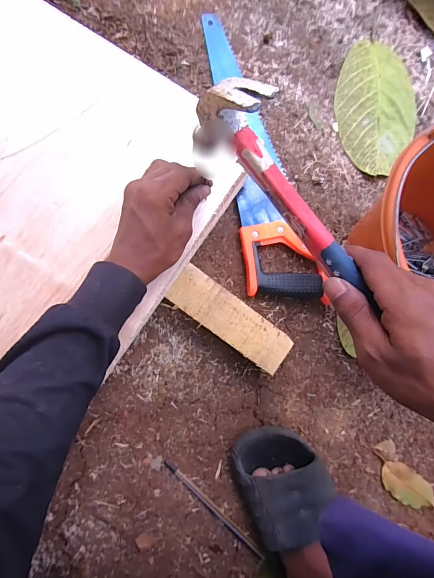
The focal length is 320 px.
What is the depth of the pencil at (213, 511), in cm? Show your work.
Edge pixels: (164, 461), (264, 558)
Physical span across the line of sight ≈ 18.9 cm
Span in the image = √((264 - 164)² + (558 - 461)²) = 139 px
Distance = focal length · physical span / span in the image = 320 · 18.9 / 139 = 43.5 cm
